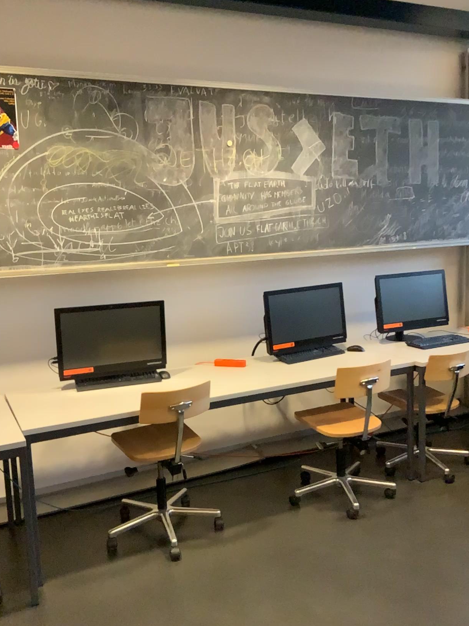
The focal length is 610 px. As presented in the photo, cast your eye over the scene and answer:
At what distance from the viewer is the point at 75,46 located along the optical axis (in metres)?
3.41

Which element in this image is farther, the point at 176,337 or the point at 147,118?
the point at 176,337

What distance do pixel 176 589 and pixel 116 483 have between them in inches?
41.7

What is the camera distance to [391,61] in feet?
14.4

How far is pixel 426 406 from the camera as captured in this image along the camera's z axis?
375cm

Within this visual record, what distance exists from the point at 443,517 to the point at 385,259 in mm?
1902

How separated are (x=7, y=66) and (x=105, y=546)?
252cm

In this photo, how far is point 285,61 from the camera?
401 cm

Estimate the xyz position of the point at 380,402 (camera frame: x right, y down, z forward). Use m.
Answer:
(1.03, 0.63, 4.30)

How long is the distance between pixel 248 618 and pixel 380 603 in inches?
21.3

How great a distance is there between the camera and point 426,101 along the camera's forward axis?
4295mm

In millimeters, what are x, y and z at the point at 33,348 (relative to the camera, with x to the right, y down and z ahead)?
(-1168, 205, 3555)

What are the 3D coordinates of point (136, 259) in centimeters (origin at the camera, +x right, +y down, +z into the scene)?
(-55, -30, 345)

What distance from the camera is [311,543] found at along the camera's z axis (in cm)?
299

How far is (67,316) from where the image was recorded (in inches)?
127

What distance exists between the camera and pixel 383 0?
12.0 feet

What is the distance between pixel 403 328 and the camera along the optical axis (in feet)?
14.0

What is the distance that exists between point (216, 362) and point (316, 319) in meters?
0.72

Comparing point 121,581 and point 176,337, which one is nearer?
point 121,581

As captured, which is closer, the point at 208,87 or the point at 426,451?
the point at 208,87

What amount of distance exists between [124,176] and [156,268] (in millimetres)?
607

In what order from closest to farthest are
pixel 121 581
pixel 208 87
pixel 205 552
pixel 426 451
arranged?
pixel 121 581 < pixel 205 552 < pixel 208 87 < pixel 426 451

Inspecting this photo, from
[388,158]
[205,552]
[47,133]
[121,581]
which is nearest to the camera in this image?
[121,581]
